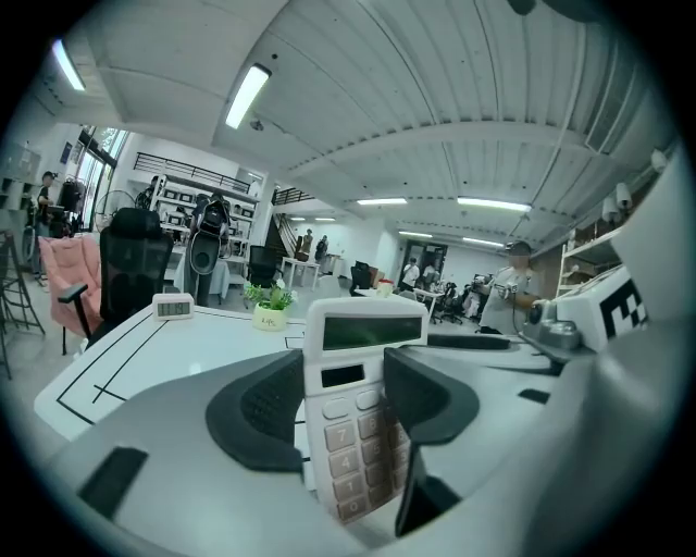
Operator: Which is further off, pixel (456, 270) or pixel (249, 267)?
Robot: Pixel (456, 270), it's more distant.
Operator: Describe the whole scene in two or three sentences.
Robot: A gripper is closed around or near a white calculator, with a white table marked with black lines in front of it. A small digital clock and a green plant in a pale pot sit on the table. Behind them is a large room with office chairs, shelves, ceiling lights and several people.
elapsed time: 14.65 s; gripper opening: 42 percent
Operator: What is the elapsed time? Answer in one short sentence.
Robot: The elapsed time is 14.65 s.
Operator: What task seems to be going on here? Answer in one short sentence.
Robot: The gripper seems to be picking up or holding a calculator at a white table.
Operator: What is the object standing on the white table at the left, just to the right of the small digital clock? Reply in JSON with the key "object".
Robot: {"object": "potted plant"}
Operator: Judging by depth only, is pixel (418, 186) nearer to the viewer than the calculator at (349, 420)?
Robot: no
